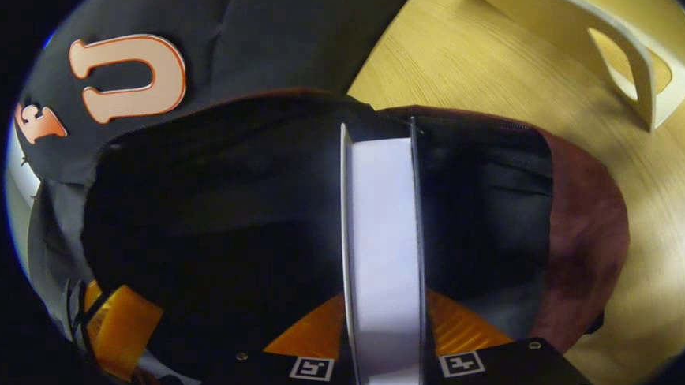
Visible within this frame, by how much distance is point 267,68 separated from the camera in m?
0.417

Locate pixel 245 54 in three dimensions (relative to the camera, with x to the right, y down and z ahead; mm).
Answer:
(-187, -279, 372)

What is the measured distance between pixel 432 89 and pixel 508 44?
13.4cm

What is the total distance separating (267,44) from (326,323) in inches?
18.58

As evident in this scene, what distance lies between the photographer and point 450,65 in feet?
0.905

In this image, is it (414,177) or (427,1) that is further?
(427,1)

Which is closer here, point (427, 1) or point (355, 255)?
point (355, 255)

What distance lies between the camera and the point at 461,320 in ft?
0.303

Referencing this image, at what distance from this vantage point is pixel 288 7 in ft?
1.008

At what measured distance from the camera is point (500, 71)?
207 millimetres

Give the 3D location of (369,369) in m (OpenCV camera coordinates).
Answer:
(0.010, 0.100, 0.096)

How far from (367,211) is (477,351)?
0.084 meters

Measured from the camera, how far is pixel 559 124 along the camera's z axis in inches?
6.08

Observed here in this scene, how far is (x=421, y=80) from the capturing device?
12.92 inches

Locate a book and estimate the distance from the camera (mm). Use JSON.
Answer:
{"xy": [381, 251], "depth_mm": 112}

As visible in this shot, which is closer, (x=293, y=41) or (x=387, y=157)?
(x=387, y=157)

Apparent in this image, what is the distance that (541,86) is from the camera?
165 mm

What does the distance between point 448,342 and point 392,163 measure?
9.6 cm
